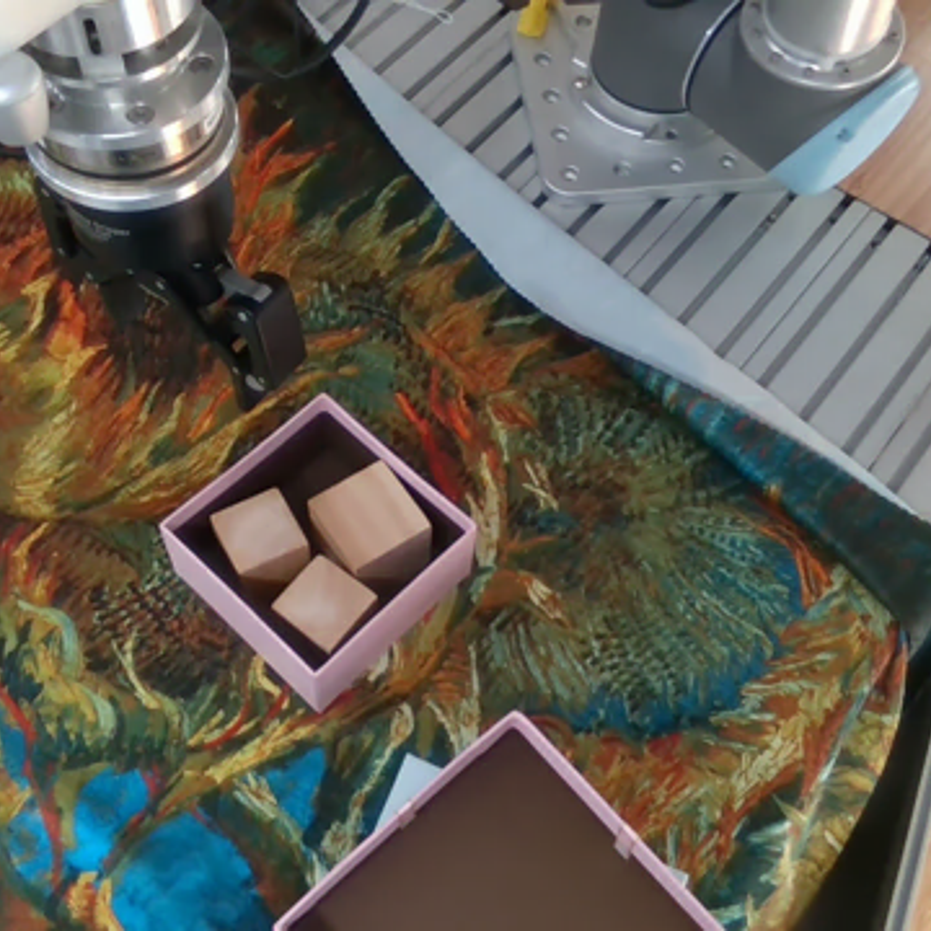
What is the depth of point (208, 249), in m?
0.533
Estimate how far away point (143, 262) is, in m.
0.522
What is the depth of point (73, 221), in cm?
52.1
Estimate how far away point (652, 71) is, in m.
0.942
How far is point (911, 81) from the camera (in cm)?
84.9
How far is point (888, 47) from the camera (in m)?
0.817
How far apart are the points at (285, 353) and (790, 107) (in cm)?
47.1
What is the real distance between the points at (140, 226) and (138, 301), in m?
0.152
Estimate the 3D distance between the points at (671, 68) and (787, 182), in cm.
12.7
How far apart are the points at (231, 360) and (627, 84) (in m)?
0.540
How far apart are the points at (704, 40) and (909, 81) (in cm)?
14.9
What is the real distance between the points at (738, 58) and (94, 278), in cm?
51.7
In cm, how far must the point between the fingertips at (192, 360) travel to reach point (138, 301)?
4.6
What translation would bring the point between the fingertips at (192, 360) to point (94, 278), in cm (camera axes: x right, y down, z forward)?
-4.5, -4.0, -3.0
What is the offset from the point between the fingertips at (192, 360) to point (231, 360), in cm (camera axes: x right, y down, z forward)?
3.1, 0.6, -6.3
